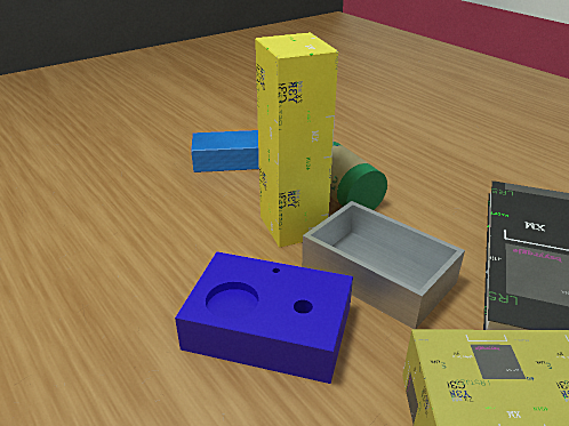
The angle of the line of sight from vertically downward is 56 deg.
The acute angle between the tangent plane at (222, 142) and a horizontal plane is 0 deg.
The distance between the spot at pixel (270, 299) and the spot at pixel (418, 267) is 131 mm.
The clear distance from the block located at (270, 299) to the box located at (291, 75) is 52 mm.
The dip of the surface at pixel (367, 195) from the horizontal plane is 90 deg.
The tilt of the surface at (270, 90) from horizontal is 90 deg.
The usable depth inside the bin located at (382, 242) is 27 mm.
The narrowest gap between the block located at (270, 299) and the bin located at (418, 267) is 11 mm.
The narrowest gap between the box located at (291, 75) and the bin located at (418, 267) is 9 mm.
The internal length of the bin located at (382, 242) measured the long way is 92 mm.
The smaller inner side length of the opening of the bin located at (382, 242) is 55 mm.
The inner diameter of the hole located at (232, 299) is 34 mm.
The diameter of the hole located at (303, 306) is 12 mm.
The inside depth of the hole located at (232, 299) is 7 mm.
